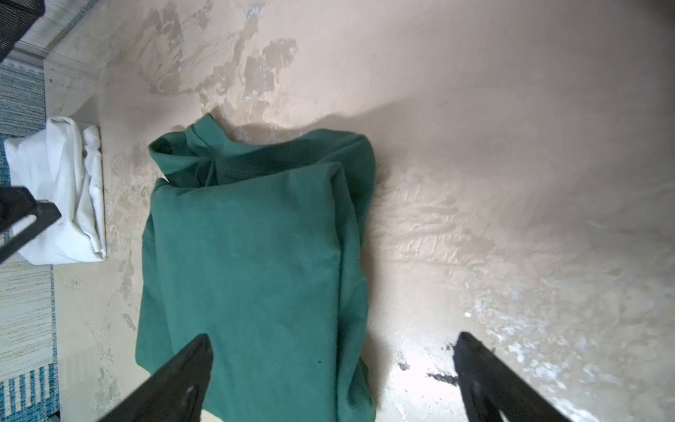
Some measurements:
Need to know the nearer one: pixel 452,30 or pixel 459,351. pixel 459,351
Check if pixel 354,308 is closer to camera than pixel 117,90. Yep.
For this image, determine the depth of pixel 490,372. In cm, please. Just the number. 7.5
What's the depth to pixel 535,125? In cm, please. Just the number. 13.3
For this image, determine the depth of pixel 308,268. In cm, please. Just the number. 14.7
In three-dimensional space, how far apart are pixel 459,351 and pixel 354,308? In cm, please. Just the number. 6.8
